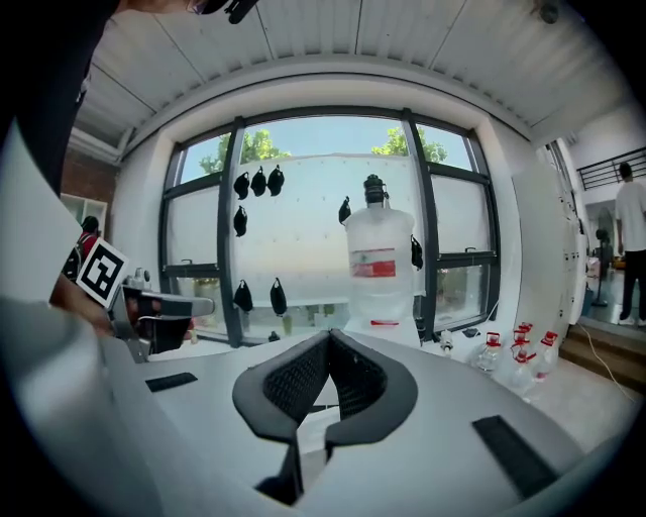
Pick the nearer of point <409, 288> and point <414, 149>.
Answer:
Closer: point <409, 288>
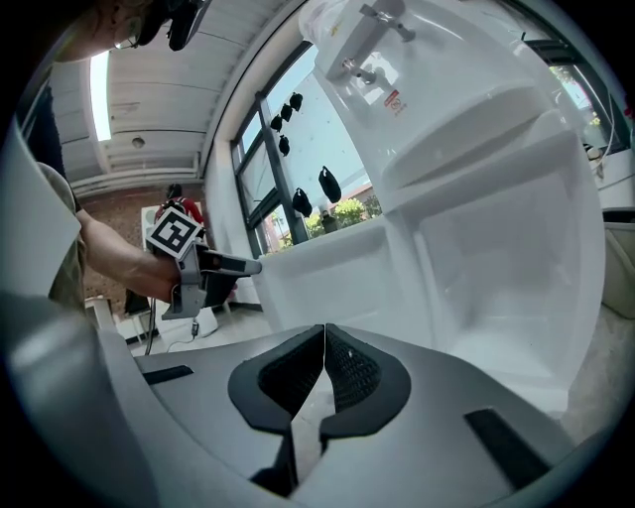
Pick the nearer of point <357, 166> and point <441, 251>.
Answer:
Closer: point <441, 251>
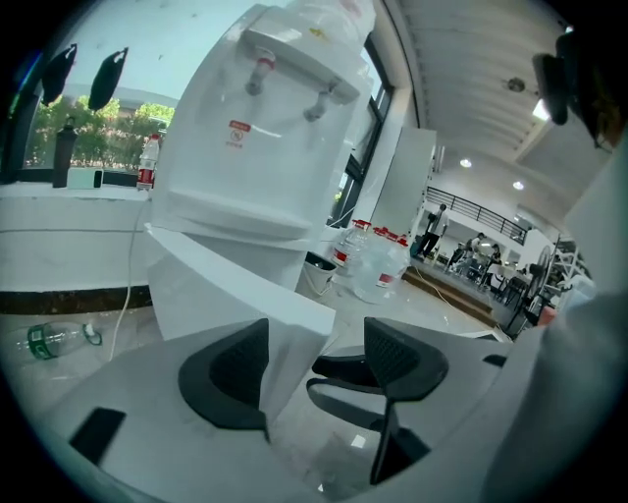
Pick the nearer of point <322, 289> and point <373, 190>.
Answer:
Closer: point <322, 289>
